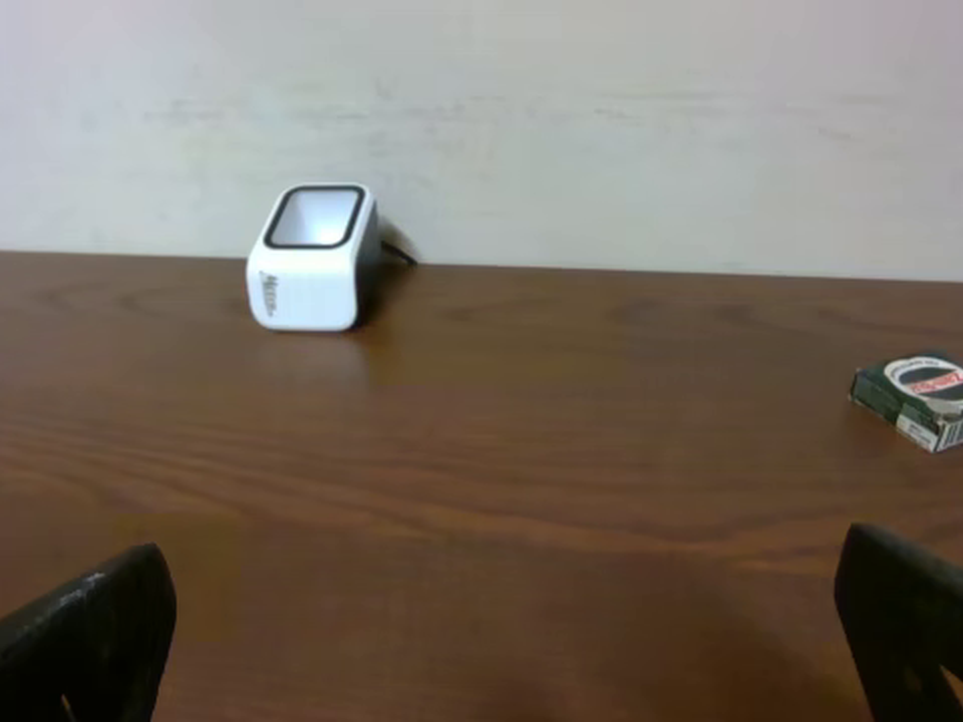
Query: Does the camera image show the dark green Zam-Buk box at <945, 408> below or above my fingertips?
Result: Above
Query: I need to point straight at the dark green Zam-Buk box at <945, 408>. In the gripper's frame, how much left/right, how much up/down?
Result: Right 262 millimetres / down 111 millimetres
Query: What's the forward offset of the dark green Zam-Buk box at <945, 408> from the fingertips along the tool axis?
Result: About 260 millimetres
